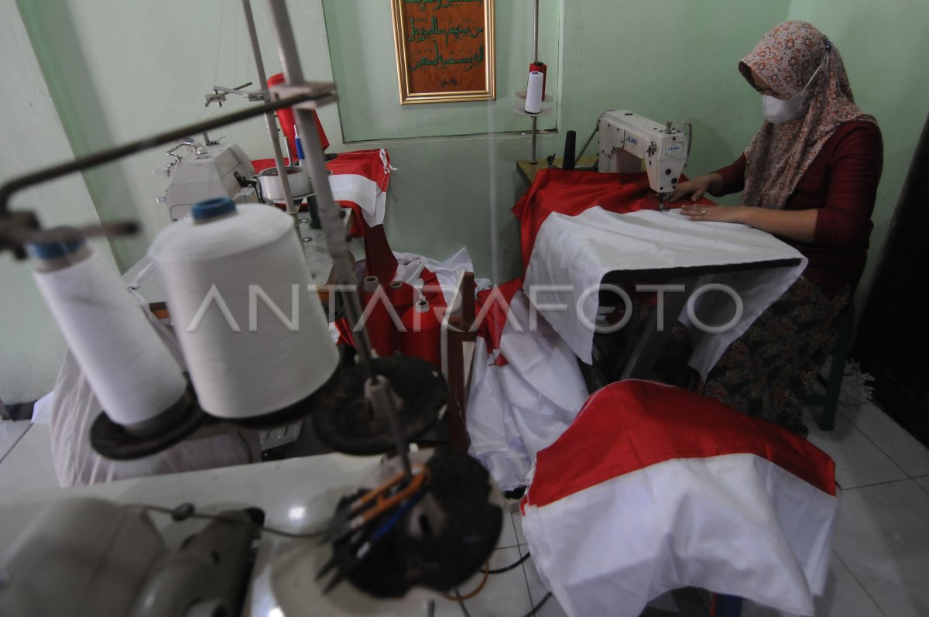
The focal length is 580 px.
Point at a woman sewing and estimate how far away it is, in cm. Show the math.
Location: (796, 208)
Opposite edges: (776, 420), (813, 27)
Size in the image = √((813 - 776)² + (420 - 27)²) = 395 px
Actual size ≈ 87.0 cm
Depth = focal length × actual size / size in the image = 580 × 87.0 / 395 = 127.7 cm
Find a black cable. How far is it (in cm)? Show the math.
Location: (219, 516)
Opposite edges: (138, 505), (323, 533)
Size in the image = √((323 - 138)² + (533 - 505)²) = 187 px
Actual size ≈ 20.7 cm
Depth = focal length × actual size / size in the image = 580 × 20.7 / 187 = 64.2 cm
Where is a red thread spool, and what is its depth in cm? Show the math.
Location: (377, 318)
Opposite edges: (368, 276), (385, 355)
Size in the image = √((385 - 368)² + (355 - 276)²) = 81 px
Actual size ≈ 16.0 cm
Depth = focal length × actual size / size in the image = 580 × 16.0 / 81 = 114.6 cm
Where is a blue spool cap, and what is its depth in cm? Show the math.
Location: (55, 248)
Opposite edges: (28, 251), (84, 242)
Size in the image = √((84 - 28)² + (251 - 242)²) = 57 px
Actual size ≈ 4.6 cm
Depth = focal length × actual size / size in the image = 580 × 4.6 / 57 = 46.8 cm
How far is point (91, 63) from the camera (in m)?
1.664
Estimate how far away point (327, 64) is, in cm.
178.0
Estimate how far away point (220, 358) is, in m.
0.525
